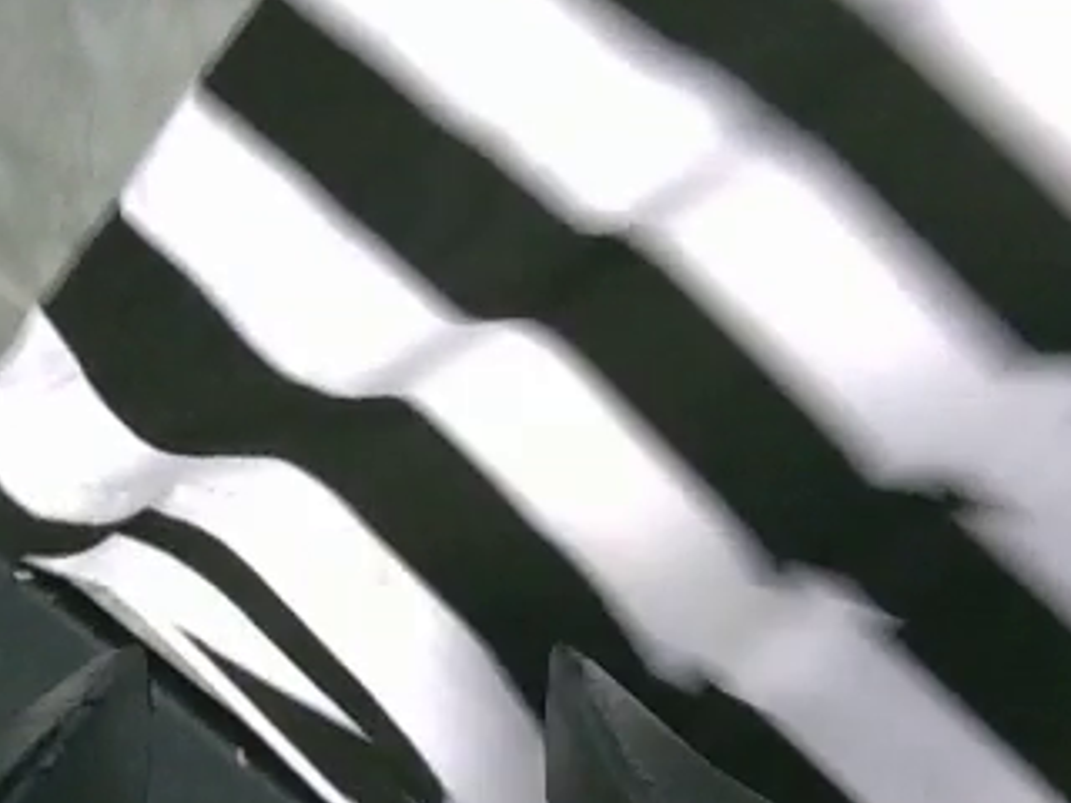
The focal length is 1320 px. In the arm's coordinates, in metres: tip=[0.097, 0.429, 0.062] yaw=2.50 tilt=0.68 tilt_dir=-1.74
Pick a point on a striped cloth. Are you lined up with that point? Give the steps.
Striped cloth: pixel (788, 222)
Going straight down, the gripper lands at: (469, 567)
Offset right in the picture ≈ 0.041 m
Offset up in the picture ≈ 0.050 m
Picture right, in the arm's axes = (cos(yaw), sin(yaw)) = (cos(2.50), sin(2.50)) = (-0.801, 0.598)
Picture up, in the arm's axes = (-sin(yaw), cos(yaw)) = (-0.598, -0.801)
Move = offset right × picture right + offset up × picture up = 0.041 × (-0.801, 0.598) + 0.050 × (-0.598, -0.801) = (-0.063, -0.016) m
New position = tip + move = (0.097, 0.429) + (-0.063, -0.016) = (0.034, 0.413) m
Length of the move = √((-0.063)² + (-0.016)²) = 0.065 m
Lined up (within 0.02 m)? 0.065 ≥ 0.02, so no
